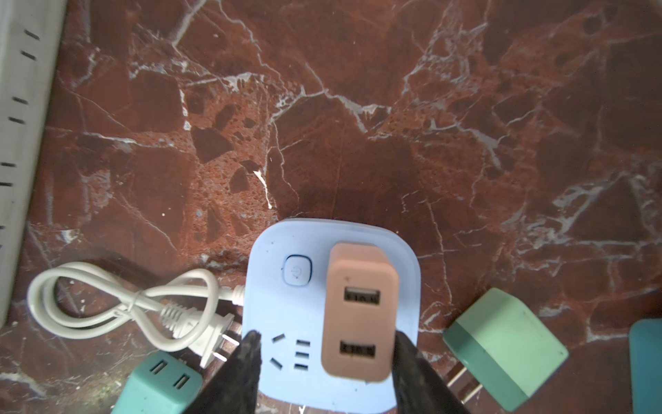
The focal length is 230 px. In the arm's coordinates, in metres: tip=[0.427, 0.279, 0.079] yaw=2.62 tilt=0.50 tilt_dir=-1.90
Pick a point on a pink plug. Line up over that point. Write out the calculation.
Pink plug: pixel (359, 311)
Where the gripper would land: (319, 342)
Offset right in the picture ≈ 0.016 m
Offset up in the picture ≈ 0.016 m
Picture right, in the arm's axes = (cos(yaw), sin(yaw)) = (cos(2.62), sin(2.62)) = (-0.867, 0.498)
Picture up, in the arm's axes = (-sin(yaw), cos(yaw)) = (-0.498, -0.867)
Move = offset right × picture right + offset up × picture up = 0.016 × (-0.867, 0.498) + 0.016 × (-0.498, -0.867) = (-0.022, -0.006) m
Target = tip + move = (0.427, 0.279) + (-0.022, -0.006) = (0.405, 0.273) m
Length of the move = √((-0.022)² + (-0.006)²) = 0.023 m
Lined up to begin with (within 0.02 m)? 0.023 ≥ 0.02, so no
